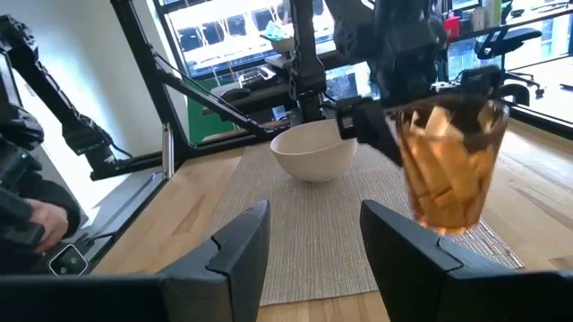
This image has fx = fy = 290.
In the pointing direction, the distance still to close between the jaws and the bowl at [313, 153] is 31 cm.
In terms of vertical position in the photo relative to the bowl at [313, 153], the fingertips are further down.
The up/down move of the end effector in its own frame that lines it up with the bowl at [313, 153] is 8 cm down.
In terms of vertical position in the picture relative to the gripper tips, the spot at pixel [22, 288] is further down.
